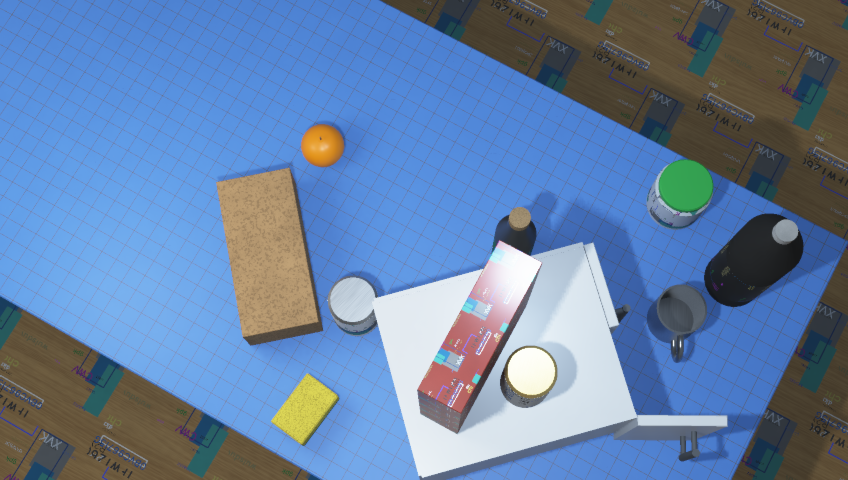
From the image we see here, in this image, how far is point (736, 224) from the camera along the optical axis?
1.967 meters

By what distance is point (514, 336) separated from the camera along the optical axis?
66.37 inches

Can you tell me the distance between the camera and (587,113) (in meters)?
2.012

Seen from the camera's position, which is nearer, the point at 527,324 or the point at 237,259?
the point at 527,324

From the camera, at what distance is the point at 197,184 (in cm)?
199.2

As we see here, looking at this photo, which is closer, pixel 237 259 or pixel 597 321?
pixel 597 321

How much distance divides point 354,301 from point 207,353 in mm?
263

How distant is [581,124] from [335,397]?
0.583m

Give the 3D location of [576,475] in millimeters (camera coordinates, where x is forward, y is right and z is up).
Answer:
(1879, 228, -352)

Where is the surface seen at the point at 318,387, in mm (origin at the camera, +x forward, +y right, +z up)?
(1878, -157, -220)

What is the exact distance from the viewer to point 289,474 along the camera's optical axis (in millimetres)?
2528

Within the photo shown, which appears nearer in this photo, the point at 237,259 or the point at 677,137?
the point at 237,259

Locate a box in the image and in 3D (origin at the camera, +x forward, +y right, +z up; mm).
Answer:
(269, 257), at (1877, -230, -26)

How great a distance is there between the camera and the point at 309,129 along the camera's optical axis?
195.9cm

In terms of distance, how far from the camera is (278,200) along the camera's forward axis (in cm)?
189.7

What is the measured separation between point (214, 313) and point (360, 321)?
259 millimetres

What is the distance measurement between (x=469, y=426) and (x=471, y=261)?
367mm

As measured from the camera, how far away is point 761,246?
1.684 meters

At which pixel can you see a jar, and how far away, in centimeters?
(680, 194), 186.5 centimeters
